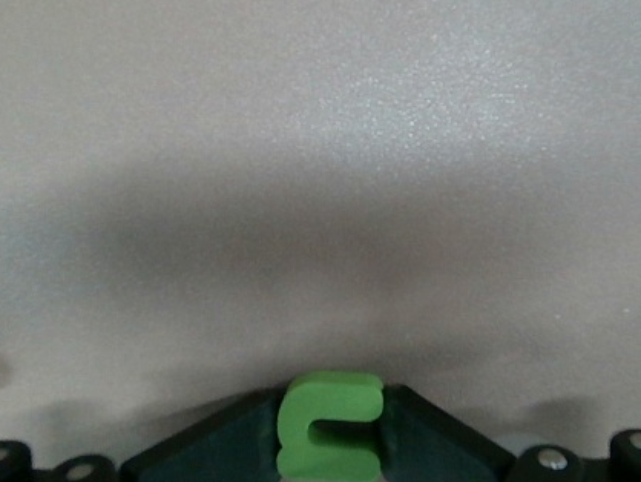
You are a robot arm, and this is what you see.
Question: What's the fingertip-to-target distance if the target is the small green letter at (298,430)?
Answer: 26 mm.

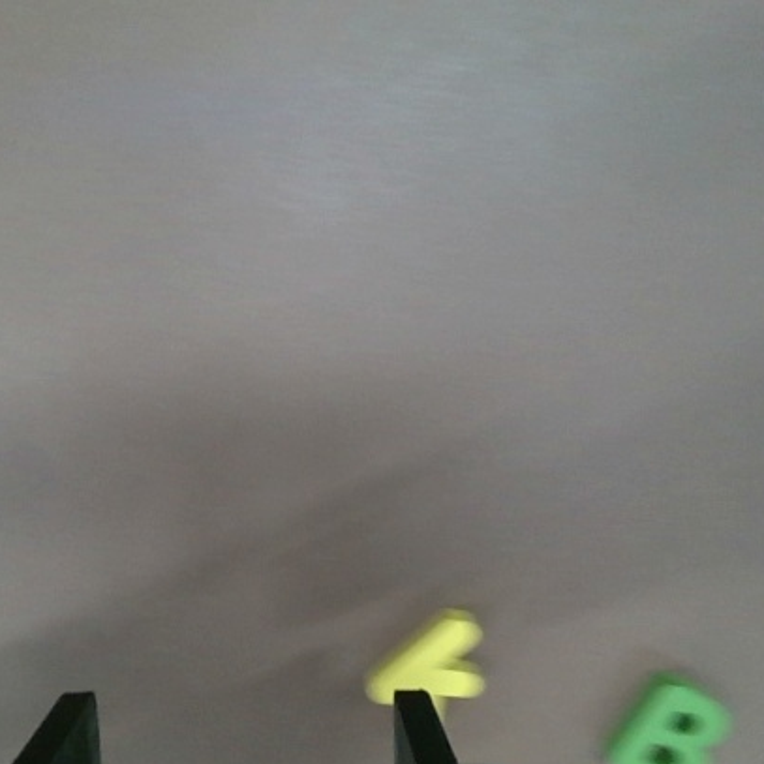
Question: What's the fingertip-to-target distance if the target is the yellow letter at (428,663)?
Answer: 51 mm.

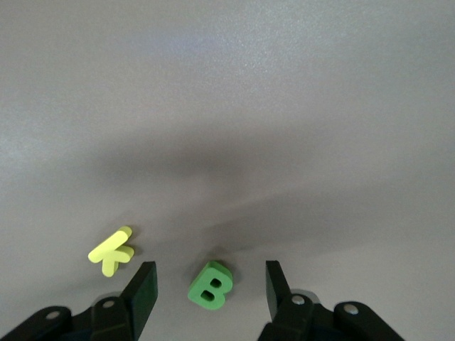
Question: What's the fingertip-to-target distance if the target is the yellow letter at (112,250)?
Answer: 59 mm.

